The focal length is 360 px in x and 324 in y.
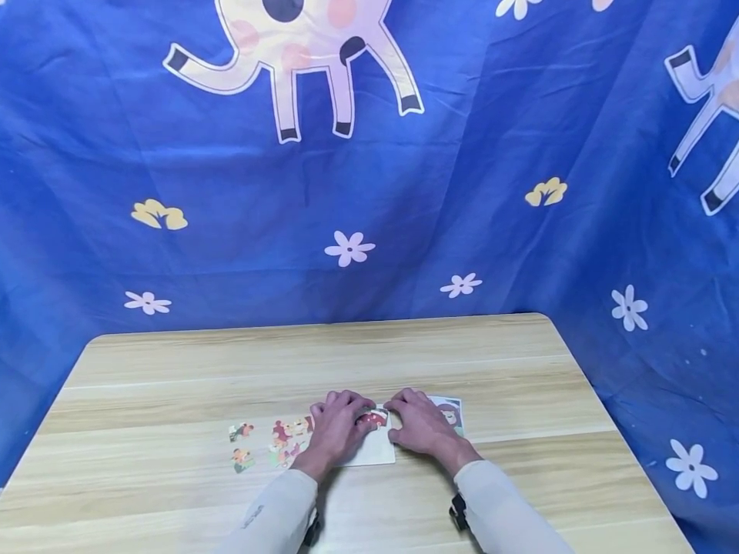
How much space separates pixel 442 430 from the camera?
0.55m

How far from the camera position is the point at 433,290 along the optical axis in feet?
2.51

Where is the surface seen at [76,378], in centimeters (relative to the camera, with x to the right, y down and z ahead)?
(-53.6, 20.7, 66.6)

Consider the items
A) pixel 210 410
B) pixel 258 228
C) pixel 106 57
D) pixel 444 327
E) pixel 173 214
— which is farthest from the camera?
pixel 444 327

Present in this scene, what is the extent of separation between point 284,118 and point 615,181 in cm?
51.7

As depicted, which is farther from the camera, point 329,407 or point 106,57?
point 329,407

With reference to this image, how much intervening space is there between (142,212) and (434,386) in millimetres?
595

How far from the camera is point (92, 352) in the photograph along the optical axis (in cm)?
70.4

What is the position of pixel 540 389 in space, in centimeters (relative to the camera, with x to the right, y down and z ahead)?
(33.7, 24.6, 71.6)

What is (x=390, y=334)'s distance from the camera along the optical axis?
81.4cm

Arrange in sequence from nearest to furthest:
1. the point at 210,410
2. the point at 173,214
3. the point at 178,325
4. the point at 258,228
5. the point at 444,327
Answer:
the point at 173,214 → the point at 258,228 → the point at 210,410 → the point at 178,325 → the point at 444,327

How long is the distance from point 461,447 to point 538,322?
1.521ft

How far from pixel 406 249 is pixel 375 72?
306 mm

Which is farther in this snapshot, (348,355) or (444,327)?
(444,327)

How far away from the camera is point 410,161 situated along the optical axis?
20.03 inches

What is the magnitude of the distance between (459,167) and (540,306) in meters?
0.49

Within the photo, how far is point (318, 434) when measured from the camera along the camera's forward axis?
572 millimetres

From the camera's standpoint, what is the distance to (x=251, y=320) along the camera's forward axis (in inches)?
30.51

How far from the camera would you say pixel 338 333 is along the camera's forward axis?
31.65 inches

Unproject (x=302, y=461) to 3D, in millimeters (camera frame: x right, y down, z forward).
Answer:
(-96, 294, 522)

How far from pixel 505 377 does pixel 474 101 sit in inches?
22.17

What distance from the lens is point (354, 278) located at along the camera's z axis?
0.68 meters

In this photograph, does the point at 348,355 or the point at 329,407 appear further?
the point at 348,355
